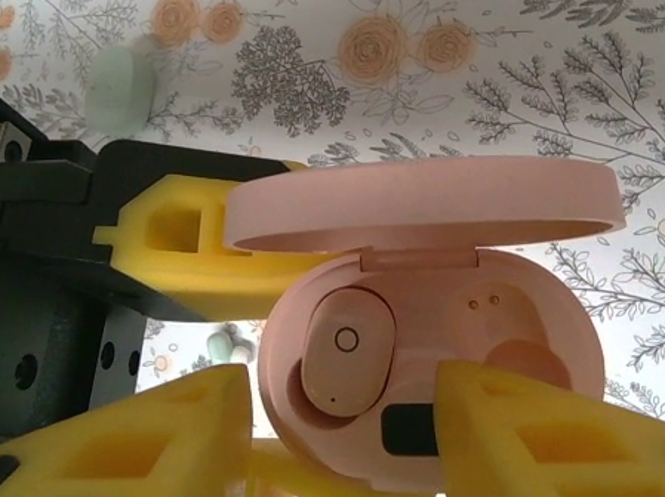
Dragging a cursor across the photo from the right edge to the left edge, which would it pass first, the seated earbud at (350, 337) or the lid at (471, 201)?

the lid

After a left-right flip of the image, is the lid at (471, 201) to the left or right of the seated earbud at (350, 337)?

left

